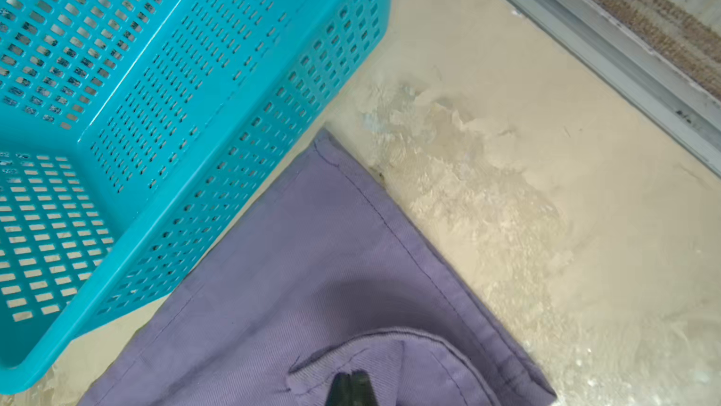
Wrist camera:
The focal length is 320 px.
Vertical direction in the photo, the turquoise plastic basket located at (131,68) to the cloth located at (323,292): down.
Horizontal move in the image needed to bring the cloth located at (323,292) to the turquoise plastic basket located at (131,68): left.
